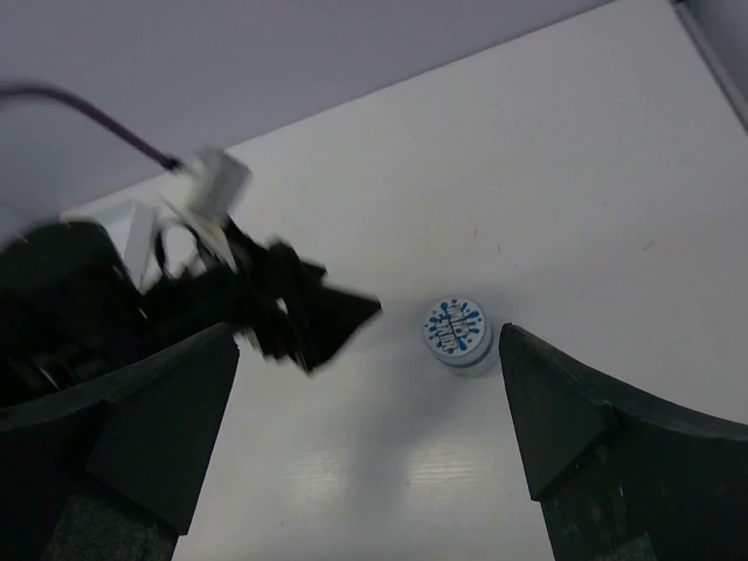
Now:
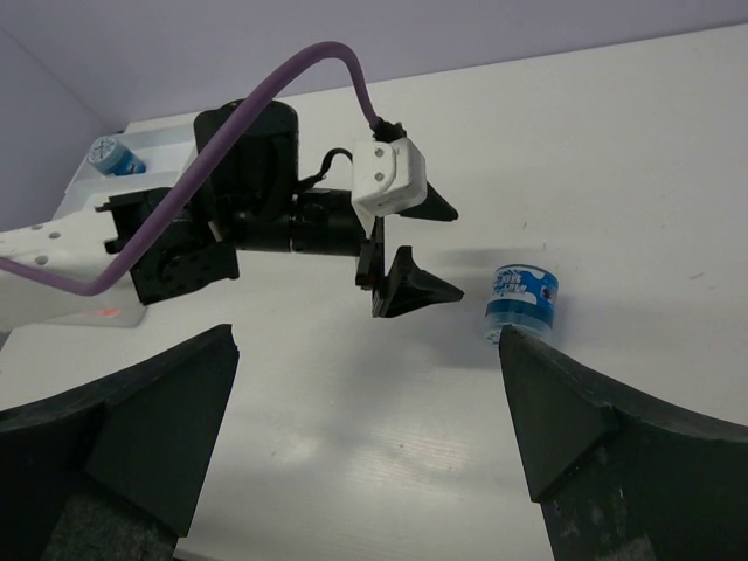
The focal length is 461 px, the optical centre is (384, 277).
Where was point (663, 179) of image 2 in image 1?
[594, 158]
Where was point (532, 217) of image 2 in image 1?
[480, 223]
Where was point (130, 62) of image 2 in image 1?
[49, 155]
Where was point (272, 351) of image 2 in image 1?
[257, 416]
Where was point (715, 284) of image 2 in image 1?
[667, 249]
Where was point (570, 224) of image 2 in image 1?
[518, 221]
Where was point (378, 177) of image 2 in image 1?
moved
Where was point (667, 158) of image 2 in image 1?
[593, 136]
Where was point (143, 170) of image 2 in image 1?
hidden
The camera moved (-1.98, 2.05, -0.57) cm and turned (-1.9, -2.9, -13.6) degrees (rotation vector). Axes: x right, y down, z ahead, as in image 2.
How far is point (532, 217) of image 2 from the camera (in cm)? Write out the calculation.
Same point in image 1: (480, 223)
Lens distortion: small
With the camera's turn undone = (480, 223) rotated by (1.9, 2.9, 13.6) degrees = (517, 234)
Parallax in y = 234 - 217 = 17 px
Pixels from centre = 234 - 277 = -43 px
Depth = (focal length × move down - pixels from centre × move ahead) / parallax = (461 × 2.05 - (-43) × (-0.57)) / 17 = (945.05 - 24.51) / 17 = 920.54 / 17 = 54.1 cm
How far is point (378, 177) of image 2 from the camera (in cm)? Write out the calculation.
Same point in image 1: it moved, so can't triangulate
Estimated depth ≈ 29.8 cm
